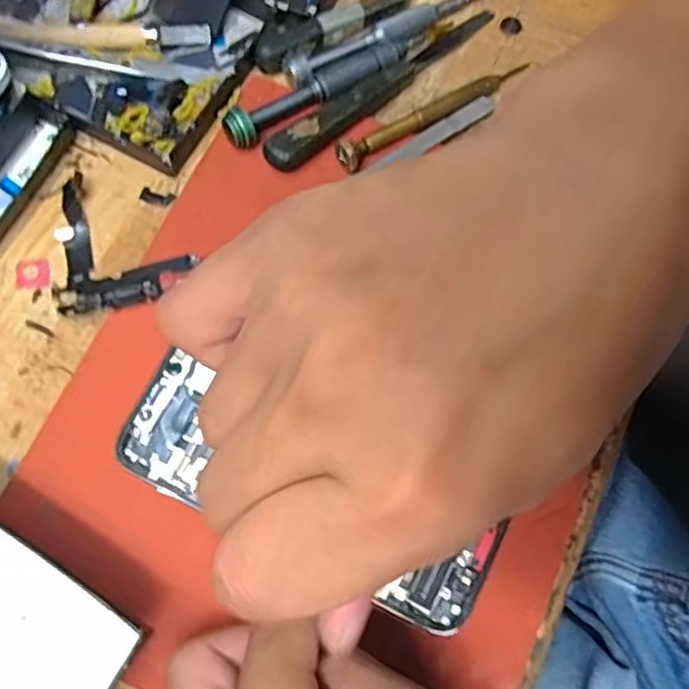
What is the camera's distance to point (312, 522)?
135 mm

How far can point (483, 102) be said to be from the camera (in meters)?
0.327

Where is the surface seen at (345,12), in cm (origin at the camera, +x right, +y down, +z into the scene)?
(0.0, -15.9, 33.4)

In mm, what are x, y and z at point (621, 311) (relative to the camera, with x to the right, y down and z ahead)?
(55, -6, 138)

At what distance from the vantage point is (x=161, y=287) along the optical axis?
29.4 centimetres

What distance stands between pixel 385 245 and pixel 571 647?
0.347 m

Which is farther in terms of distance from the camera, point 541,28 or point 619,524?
point 619,524

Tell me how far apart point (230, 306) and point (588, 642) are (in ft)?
1.124

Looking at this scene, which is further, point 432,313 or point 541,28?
point 541,28

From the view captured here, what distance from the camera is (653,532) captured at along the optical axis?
1.390 feet

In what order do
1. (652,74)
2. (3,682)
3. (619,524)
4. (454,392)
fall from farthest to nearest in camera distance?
(619,524) → (3,682) → (652,74) → (454,392)

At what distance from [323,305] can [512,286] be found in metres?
0.037

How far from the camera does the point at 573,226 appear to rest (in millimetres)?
141

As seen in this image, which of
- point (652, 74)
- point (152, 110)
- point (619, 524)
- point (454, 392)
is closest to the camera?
point (454, 392)

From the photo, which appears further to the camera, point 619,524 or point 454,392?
point 619,524

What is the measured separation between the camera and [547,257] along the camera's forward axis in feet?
0.456

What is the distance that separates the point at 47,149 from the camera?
31.8 centimetres

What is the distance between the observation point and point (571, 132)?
0.152 m

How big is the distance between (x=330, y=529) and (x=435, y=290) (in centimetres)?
5.0

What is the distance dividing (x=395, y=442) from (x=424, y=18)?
280mm

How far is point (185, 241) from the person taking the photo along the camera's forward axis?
0.992ft

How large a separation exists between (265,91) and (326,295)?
0.736 ft

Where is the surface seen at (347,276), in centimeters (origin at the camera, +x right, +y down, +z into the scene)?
(0.1, -1.4, 13.9)
